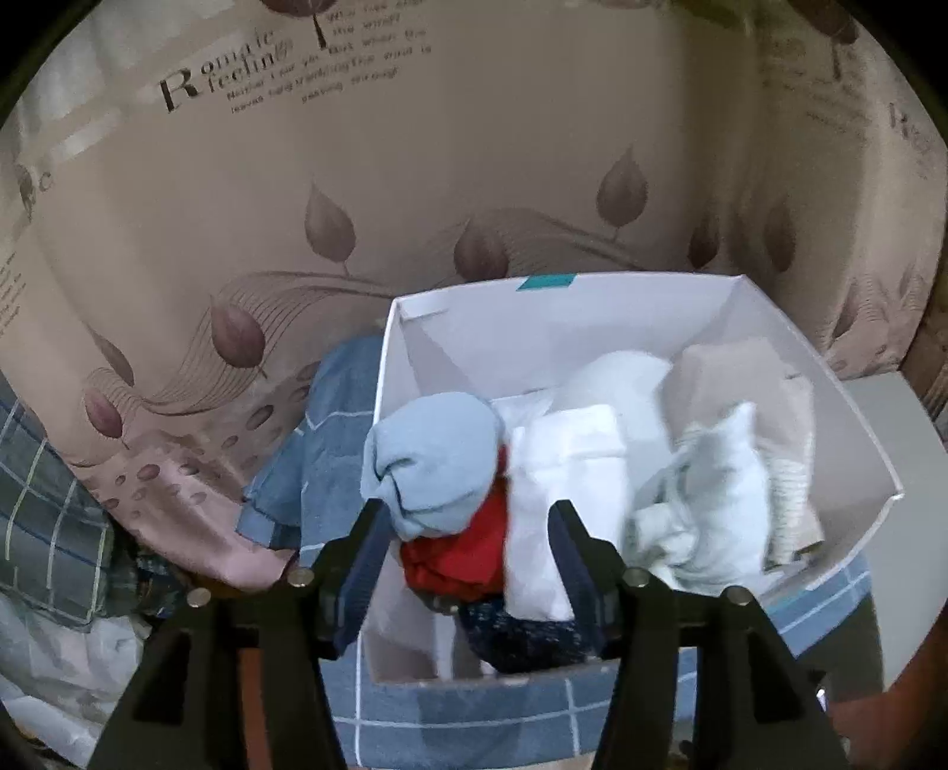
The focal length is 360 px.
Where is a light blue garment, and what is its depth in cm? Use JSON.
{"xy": [429, 461], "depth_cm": 13.9}
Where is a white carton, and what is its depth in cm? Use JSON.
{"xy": [518, 335], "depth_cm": 26.8}
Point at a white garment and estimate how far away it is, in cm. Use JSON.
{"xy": [564, 455], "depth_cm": 14.6}
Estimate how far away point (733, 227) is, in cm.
30.8
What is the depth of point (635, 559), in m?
0.127
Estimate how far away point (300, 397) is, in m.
0.439
